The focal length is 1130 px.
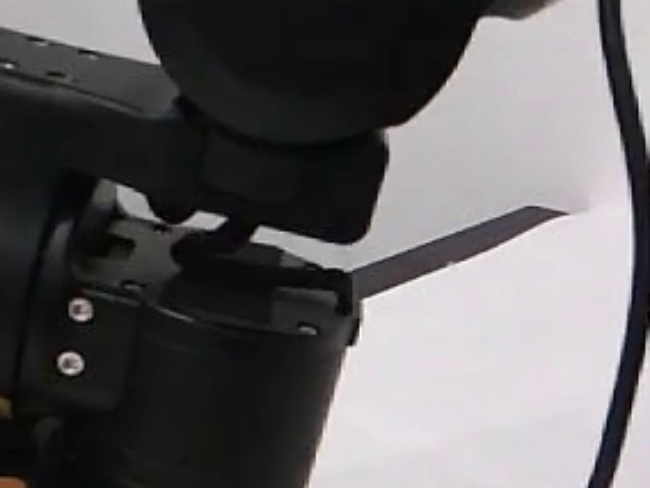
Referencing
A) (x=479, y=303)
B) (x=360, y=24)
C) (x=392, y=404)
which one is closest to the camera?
(x=360, y=24)

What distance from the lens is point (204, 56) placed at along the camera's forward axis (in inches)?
8.28

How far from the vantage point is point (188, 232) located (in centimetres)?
25.0

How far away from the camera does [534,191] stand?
95.0cm

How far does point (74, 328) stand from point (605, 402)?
17.03 inches

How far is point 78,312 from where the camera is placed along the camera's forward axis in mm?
222

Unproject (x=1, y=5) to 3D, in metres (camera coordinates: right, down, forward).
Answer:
(-0.426, -0.312, 1.487)

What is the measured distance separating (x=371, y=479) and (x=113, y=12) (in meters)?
0.901

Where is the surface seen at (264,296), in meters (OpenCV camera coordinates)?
(-0.013, 0.011, 0.236)

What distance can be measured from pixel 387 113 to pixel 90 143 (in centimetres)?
5.8

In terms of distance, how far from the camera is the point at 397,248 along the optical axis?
1082 mm

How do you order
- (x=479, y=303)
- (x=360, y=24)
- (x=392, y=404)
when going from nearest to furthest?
(x=360, y=24) < (x=392, y=404) < (x=479, y=303)

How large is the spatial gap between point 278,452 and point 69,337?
0.049 metres

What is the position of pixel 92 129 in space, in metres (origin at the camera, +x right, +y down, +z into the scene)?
(-0.045, -0.022, 0.219)

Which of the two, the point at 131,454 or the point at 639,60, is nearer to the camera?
the point at 131,454

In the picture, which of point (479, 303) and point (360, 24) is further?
point (479, 303)

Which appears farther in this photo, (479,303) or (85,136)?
(479,303)

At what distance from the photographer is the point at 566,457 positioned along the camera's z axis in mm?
548

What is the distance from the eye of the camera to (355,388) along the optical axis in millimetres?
632

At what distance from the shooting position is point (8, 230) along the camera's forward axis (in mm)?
219

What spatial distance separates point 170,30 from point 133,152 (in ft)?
0.083

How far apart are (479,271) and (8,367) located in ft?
2.000

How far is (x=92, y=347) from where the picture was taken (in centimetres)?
22.4
